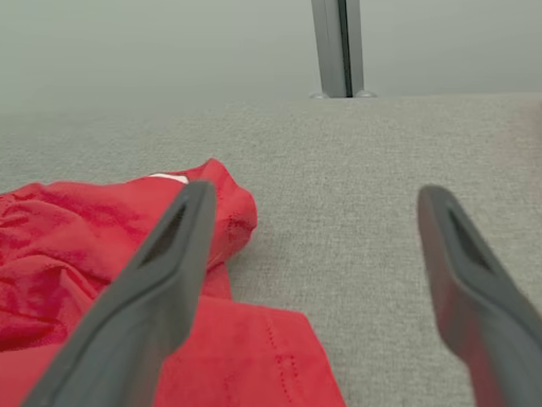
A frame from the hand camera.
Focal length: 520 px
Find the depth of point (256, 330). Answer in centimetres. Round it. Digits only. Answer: 20
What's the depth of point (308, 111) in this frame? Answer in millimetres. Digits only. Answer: 436
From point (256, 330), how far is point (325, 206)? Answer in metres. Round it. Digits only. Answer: 0.12
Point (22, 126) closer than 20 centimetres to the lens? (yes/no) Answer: No.
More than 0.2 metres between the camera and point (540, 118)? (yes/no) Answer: Yes.
